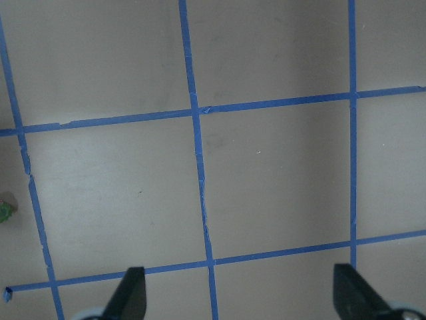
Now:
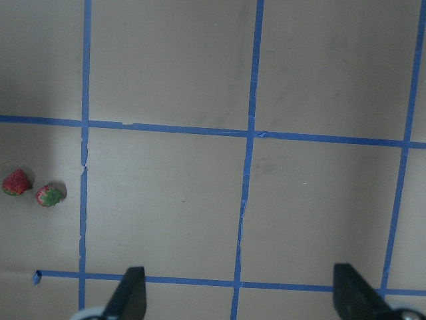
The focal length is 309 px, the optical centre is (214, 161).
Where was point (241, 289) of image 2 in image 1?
[215, 266]
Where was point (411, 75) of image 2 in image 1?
[348, 23]
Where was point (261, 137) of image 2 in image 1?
[207, 112]
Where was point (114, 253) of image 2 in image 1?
[81, 256]
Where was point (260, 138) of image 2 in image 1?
[205, 114]
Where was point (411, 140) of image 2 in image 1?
[357, 90]
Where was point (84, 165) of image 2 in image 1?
[29, 173]
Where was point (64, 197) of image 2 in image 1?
[16, 209]
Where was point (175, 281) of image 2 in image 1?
[148, 271]
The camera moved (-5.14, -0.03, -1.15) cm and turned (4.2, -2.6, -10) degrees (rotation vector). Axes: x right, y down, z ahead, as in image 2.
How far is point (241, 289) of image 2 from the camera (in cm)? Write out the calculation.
Same point in image 1: (215, 266)
Lens distortion: small
Corrected for the turn = (215, 266) rotated by (-4.2, 2.6, 10) degrees = (208, 292)
Parallax in x = 208 − 241 = -33 px
Pixels from centre = 208 − 214 = -6 px
Depth = (focal length × move right − pixels from centre × move ahead) / parallax = (309 × (-5.14) − (-6) × (-1.15)) / (-33) = (-1588.26 − 6.9) / (-33) = -1595.16 / (-33) = 48.3 cm
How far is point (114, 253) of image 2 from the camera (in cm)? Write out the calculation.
Same point in image 1: (81, 256)
Lens distortion: small
Corrected for the turn = (81, 256) rotated by (-4.2, 2.6, 10) degrees = (78, 255)
Parallax in x = 78 − 114 = -36 px
Pixels from centre = 78 − 214 = -136 px
Depth = (focal length × move right − pixels from centre × move ahead) / parallax = (309 × (-5.14) − (-136) × (-1.15)) / (-36) = (-1588.26 − 156.4) / (-36) = -1744.66 / (-36) = 48.5 cm
